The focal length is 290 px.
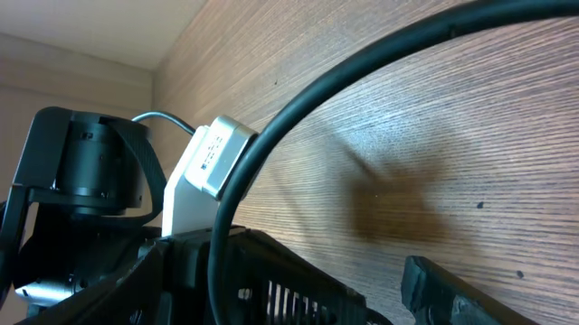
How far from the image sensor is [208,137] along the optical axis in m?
0.156

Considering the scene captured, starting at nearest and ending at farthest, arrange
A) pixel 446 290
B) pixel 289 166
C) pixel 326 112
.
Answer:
pixel 446 290 < pixel 326 112 < pixel 289 166

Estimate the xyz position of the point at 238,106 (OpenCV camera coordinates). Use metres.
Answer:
(-0.064, -0.073, 0.390)

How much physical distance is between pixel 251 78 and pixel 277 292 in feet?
0.914

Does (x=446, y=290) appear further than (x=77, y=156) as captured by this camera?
No

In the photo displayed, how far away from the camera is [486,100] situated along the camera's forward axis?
6.45 inches

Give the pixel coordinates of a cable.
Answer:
[344, 77]

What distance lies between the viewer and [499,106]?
0.158 metres

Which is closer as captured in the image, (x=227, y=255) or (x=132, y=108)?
(x=227, y=255)

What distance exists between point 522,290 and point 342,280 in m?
0.120

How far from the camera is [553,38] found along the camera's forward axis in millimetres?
143

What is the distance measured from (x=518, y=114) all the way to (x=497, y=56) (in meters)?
0.035

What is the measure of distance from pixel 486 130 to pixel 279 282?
0.141 meters

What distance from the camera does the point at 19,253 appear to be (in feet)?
0.565

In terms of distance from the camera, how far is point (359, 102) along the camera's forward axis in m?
0.233

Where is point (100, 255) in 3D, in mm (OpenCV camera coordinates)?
(-109, 56, 171)

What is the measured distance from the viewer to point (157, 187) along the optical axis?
0.191 metres

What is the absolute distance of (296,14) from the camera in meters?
0.306
